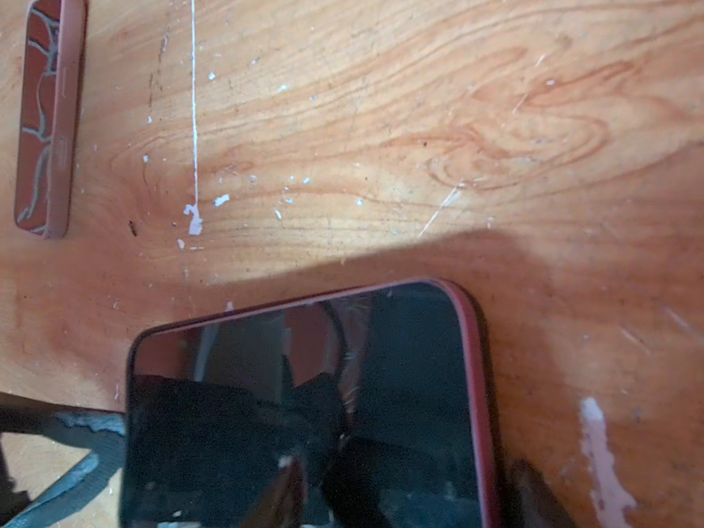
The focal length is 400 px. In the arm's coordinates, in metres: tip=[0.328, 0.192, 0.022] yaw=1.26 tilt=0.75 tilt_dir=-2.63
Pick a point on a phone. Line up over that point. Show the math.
Phone: pixel (56, 14)
Going straight down, the gripper lands at: (401, 483)
Gap right in the picture ≈ -0.261 m
Gap up in the picture ≈ 0.191 m
Picture right, in the arm's axes = (cos(yaw), sin(yaw)) = (cos(1.26), sin(1.26)) = (0.306, 0.952)
Picture up, in the arm's axes = (-sin(yaw), cos(yaw)) = (-0.952, 0.306)
Move = gap right × picture right + gap up × picture up = -0.261 × (0.306, 0.952) + 0.191 × (-0.952, 0.306) = (-0.262, -0.190) m
Target = tip + move = (0.328, 0.192) + (-0.262, -0.190) = (0.066, 0.002) m
Length of the move = √((-0.262)² + (-0.190)²) = 0.324 m
Lined up before the move (within 0.02 m)? 0.324 ≥ 0.02, so no
